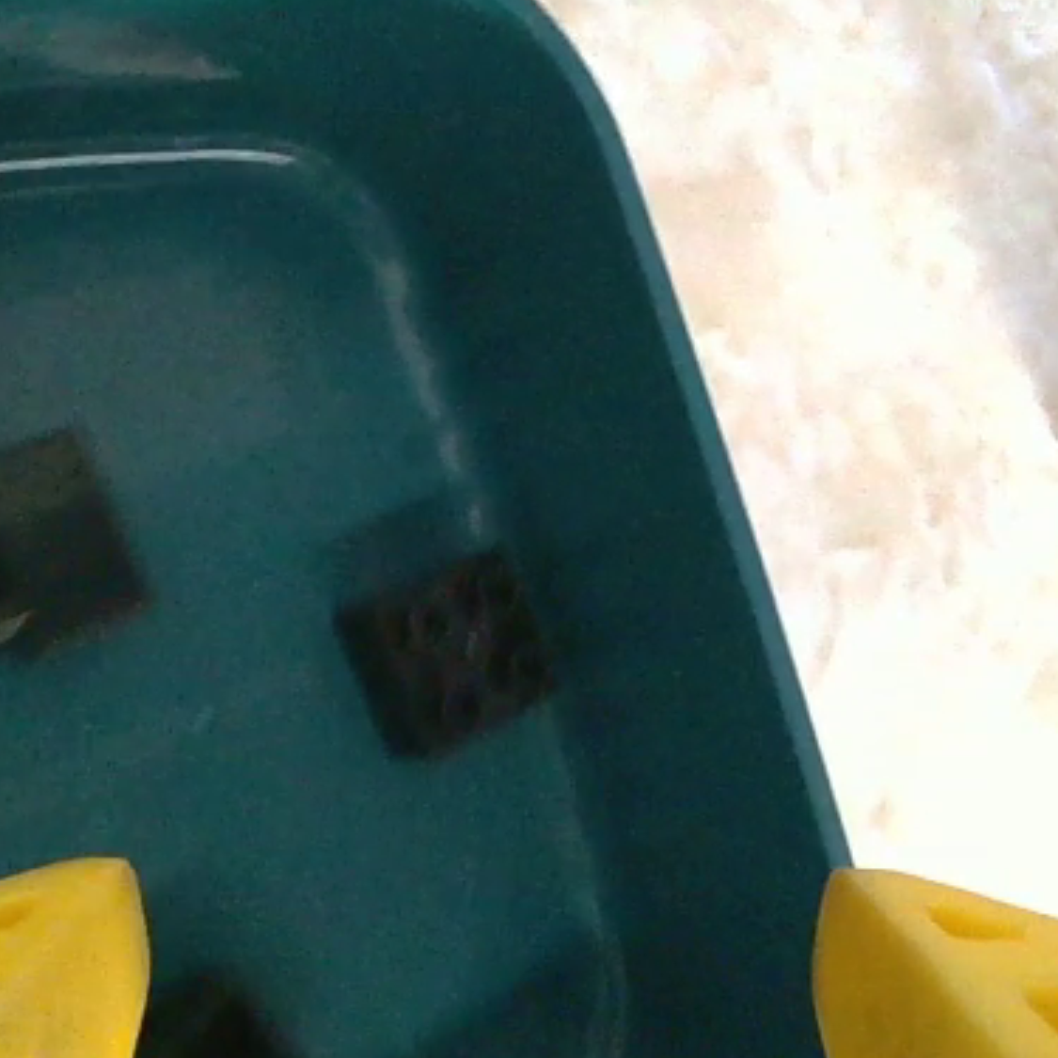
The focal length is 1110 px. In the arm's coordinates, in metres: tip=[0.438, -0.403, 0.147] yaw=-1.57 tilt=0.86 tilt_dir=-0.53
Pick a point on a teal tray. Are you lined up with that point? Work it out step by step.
Teal tray: at (689, 537)
Spot straight below the gripper: (136, 861)
Gap right in the image: about 0.078 m
Gap up in the image: about 0.056 m
Image right, in the arm's axes = (cos(yaw), sin(yaw)) = (cos(-1.57), sin(-1.57)) = (0.001, -1.000)
Image up, in the arm's axes = (-sin(yaw), cos(yaw)) = (1.000, 0.001)
Move = gap right * image right + gap up * image up = 0.078 * (0.001, -1.000) + 0.056 * (1.000, 0.001) = (0.056, -0.078) m
Goal = tip + move = (0.438, -0.403) + (0.056, -0.078) = (0.494, -0.481) m
Distance to move = sqrt(0.056^2 + (-0.078)^2) = 0.096 m
Lined up (within 0.02 m)? 0.096 >= 0.02, so no
